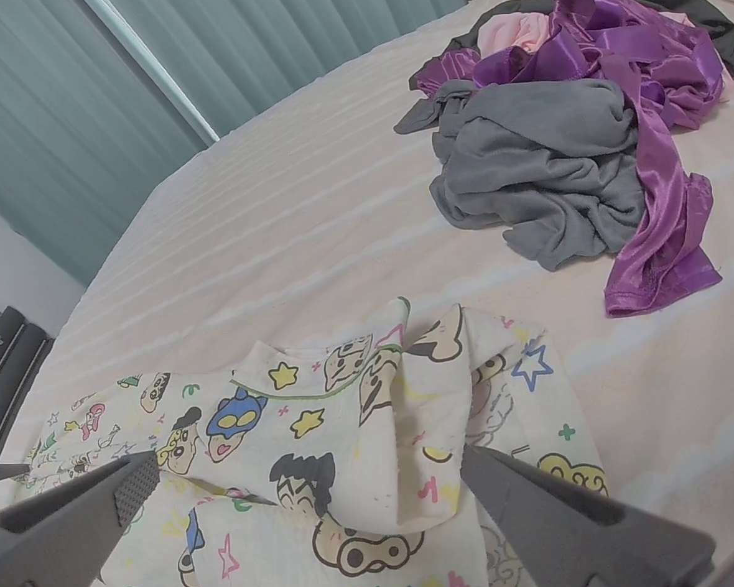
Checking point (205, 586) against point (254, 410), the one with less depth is point (205, 586).
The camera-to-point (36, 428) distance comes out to 35.2 cm.
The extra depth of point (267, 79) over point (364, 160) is 88.1 cm.
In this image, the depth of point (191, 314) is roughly 34.9 cm.
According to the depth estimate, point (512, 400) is 16.3 cm from the camera.
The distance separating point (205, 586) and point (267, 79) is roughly 169.6 cm.
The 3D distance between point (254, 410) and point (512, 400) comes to 16.0 cm.
